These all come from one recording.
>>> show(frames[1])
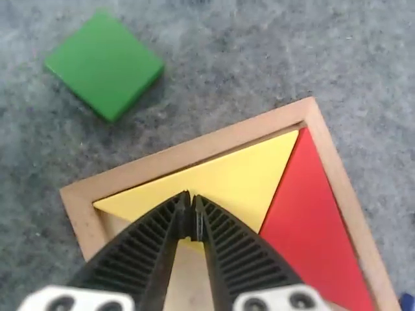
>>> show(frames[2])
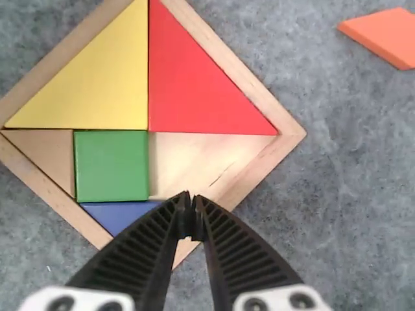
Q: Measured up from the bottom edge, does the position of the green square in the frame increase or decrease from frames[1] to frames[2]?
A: Decrease
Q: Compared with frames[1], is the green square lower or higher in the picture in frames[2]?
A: Lower
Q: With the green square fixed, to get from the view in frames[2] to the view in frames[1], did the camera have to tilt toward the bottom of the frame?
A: Yes
